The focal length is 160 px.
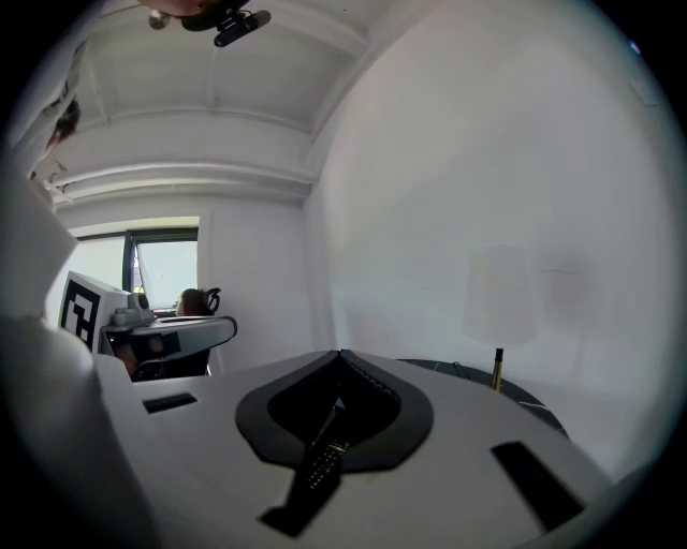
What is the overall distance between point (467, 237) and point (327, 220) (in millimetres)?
976

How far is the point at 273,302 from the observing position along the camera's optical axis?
1436 millimetres

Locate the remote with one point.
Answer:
[321,456]

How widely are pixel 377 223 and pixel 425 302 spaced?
1.472 feet

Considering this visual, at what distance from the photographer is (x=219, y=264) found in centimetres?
122.4

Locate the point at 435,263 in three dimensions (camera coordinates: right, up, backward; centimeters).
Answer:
(33.8, 4.1, -56.1)

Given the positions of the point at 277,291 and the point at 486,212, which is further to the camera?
the point at 277,291

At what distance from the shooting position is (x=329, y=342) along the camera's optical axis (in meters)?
1.309

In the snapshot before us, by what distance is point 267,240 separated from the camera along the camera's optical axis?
1470 mm

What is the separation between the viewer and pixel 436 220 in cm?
54.1

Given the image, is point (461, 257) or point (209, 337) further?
point (461, 257)

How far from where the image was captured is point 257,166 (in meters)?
1.041

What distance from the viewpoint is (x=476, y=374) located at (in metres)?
0.385

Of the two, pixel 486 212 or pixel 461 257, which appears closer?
pixel 486 212

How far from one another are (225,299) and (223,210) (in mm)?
836

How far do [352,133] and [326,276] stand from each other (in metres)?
1.058

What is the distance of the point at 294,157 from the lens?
5.139 ft

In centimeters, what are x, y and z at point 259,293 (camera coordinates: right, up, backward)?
(-78.7, -17.7, -137.9)
